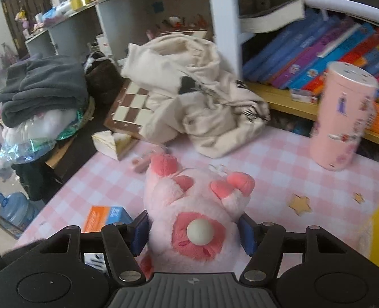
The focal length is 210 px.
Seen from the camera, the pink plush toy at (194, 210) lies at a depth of 107 millimeters.
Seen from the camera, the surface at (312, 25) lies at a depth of 294 millimeters.
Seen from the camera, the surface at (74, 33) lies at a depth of 753 millimeters.
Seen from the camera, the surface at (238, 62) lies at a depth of 353 millimeters.
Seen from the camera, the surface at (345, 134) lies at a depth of 247 millimeters.
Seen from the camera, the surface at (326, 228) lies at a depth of 233 millimeters.
